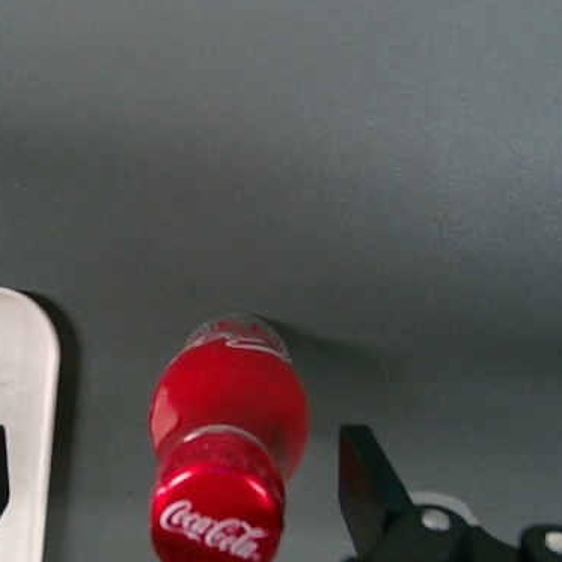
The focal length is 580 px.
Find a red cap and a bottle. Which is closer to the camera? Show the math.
Red cap: at (217, 497), depth ≈ 11.1 cm
Bottle: at (228, 412), depth ≈ 14.7 cm
Compare the depths: 11.1 < 14.7
Closer: red cap
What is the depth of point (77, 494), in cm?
29.6
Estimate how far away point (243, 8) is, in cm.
30.4
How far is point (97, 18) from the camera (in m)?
0.308
